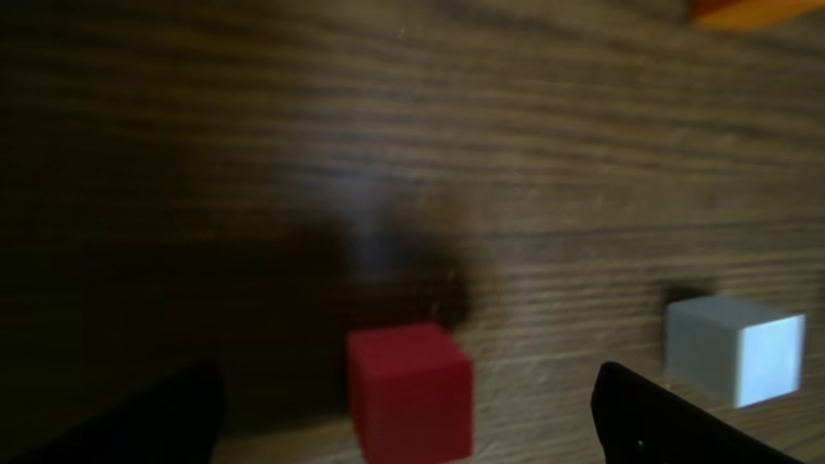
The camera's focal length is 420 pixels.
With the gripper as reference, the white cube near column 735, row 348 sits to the right.
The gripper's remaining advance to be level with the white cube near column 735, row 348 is 0.032 m.
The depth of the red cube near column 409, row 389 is 0.092 m.
